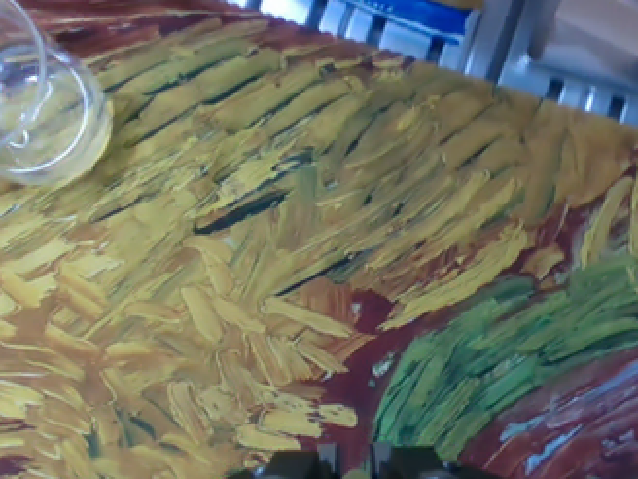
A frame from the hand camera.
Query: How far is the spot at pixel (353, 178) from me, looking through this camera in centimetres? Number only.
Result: 53.8
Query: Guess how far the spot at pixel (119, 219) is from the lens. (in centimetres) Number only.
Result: 54.6
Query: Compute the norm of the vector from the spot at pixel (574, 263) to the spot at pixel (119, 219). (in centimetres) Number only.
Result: 27.9
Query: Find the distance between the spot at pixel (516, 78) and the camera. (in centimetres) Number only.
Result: 53.8
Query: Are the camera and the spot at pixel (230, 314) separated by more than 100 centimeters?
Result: No.
